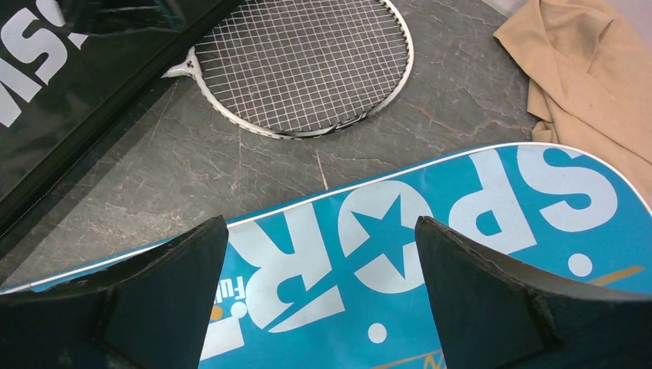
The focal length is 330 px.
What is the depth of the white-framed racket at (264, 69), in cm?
34.2
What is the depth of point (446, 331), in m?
0.114
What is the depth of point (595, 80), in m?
0.357
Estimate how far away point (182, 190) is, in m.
0.317
